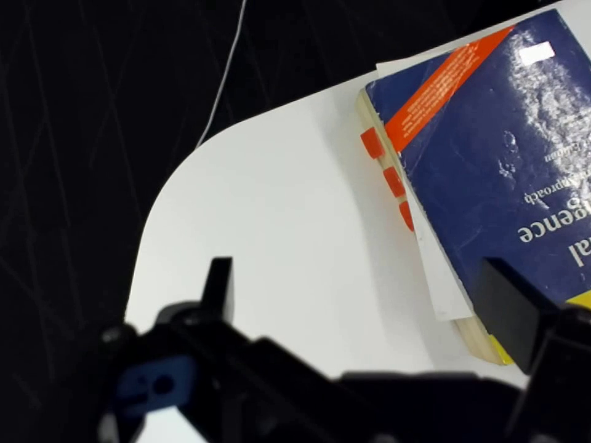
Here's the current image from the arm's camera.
camera to the point at x=274, y=239 distance pls
Report lengths in cm. Format: JSON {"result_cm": 41}
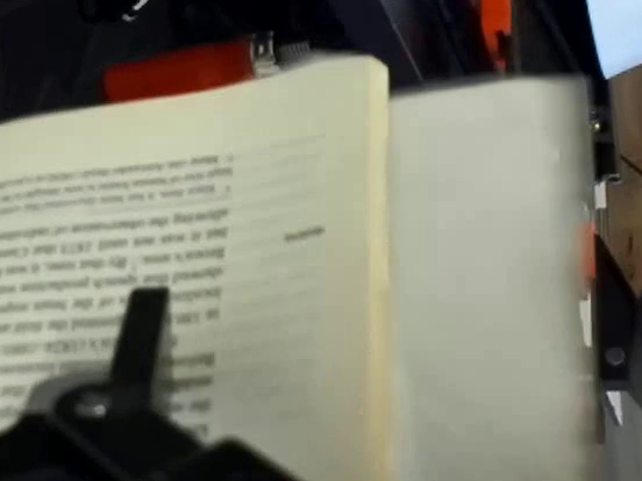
camera to the point at x=72, y=417 distance pls
Report lengths in cm. Format: JSON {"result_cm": 11}
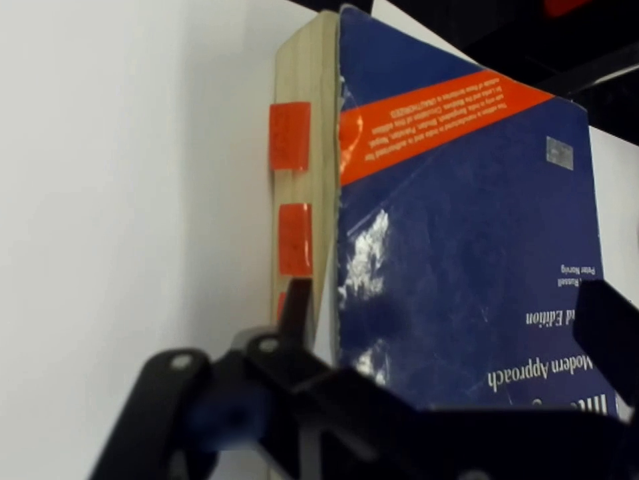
camera to the point at x=437, y=309 distance pls
Report lengths in cm. Format: JSON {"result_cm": 19}
